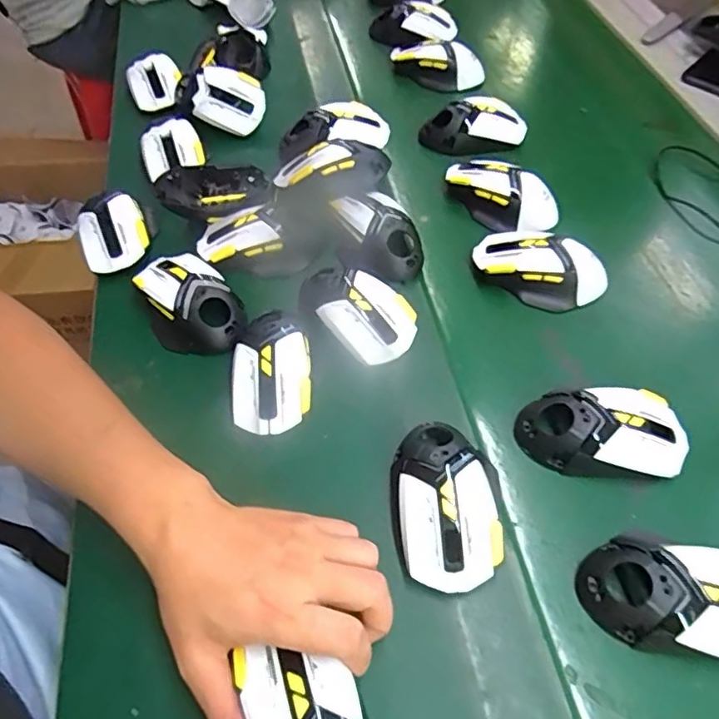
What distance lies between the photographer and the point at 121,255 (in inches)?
20.46

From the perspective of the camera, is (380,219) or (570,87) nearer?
(380,219)

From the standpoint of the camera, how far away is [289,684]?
1.004 feet

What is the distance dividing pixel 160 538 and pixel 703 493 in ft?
1.294

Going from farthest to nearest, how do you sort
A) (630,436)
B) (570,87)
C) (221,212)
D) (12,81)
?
(12,81) > (570,87) > (221,212) > (630,436)

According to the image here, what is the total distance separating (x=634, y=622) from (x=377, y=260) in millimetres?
345

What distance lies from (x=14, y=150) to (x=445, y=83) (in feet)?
3.393

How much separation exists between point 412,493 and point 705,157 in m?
0.546

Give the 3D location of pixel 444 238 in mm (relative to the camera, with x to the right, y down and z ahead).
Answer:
(87, -124, 568)

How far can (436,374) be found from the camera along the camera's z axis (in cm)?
47.5

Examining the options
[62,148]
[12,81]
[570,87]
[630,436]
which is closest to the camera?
[630,436]

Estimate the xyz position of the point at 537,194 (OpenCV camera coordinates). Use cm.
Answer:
(17.8, -16.6, 55.8)

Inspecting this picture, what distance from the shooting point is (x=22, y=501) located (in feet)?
1.447

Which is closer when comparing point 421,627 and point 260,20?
point 421,627

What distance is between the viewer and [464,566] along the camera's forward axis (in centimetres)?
35.2

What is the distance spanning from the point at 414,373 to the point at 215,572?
9.18 inches

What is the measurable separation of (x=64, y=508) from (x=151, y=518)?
0.169 metres

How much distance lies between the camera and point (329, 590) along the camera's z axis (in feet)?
1.060

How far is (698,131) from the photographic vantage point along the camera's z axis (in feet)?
2.163

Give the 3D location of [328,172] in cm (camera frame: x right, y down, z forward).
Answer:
(-3.1, -18.7, 55.5)

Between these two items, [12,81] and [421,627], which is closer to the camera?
[421,627]

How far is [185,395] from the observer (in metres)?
0.463

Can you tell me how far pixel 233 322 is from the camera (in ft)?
1.547
